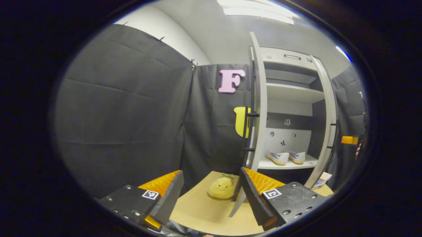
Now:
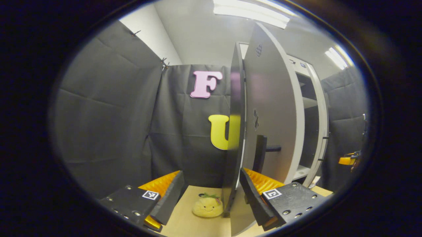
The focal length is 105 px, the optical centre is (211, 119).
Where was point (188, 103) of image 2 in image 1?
[217, 97]
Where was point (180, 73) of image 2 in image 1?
[208, 72]
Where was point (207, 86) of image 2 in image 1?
[232, 82]
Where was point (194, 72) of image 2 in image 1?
[220, 71]
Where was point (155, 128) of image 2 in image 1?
[188, 118]
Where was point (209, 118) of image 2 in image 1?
[235, 109]
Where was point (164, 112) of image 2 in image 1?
[196, 104]
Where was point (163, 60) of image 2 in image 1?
[191, 61]
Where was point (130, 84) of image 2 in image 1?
[166, 82]
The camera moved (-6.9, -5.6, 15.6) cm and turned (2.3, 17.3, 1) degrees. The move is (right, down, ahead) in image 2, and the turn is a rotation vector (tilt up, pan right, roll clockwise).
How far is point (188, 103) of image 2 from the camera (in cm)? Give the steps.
In image 1: (217, 97)
Lens distortion: small
Corrected for the turn = (217, 97) rotated by (-2.3, -17.3, -1) degrees = (184, 101)
Shift in x = 184 - 188 = -4 px, too small to triangulate
Estimated depth ≈ 92.9 cm
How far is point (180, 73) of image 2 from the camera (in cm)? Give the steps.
In image 1: (208, 72)
Lens distortion: too large to triangulate
Estimated depth ≈ 98.7 cm
